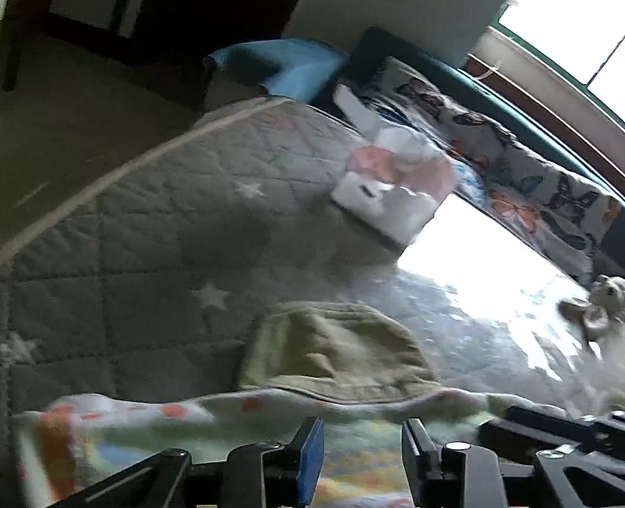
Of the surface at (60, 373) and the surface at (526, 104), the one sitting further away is the surface at (526, 104).
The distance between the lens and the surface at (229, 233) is 11.3 inches.
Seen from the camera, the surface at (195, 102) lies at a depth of 77.5 inches.
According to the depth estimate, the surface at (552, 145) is 61.4 inches from the camera.
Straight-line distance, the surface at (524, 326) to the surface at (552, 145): 60.2 inches.
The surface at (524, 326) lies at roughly 14.4 inches from the camera.
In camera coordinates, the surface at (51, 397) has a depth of 6.1 inches.
